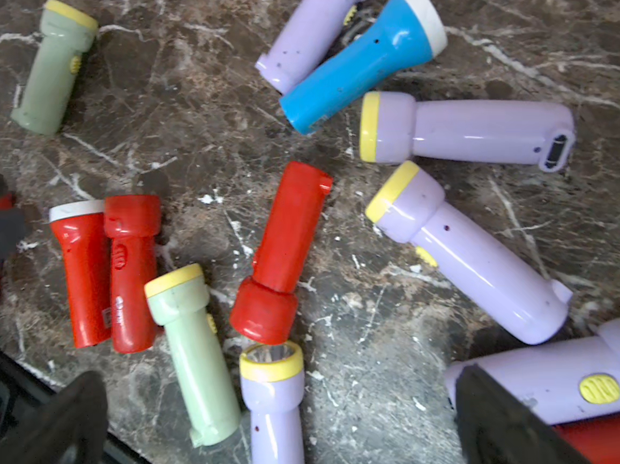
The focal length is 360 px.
From the hand's current position, the blue flashlight near (405, 39) is to the right.
The fingertips will meet the pale green flashlight near (69, 28) after a gripper-frame move of 0.204 metres to the left, 0.058 metres up and 0.306 metres forward.
The side of the gripper that the lilac flashlight near (412, 213) is on is the right.
Centering the tool tip on the red flashlight near (262, 318) calls for a sideways translation of 0.013 metres to the left.
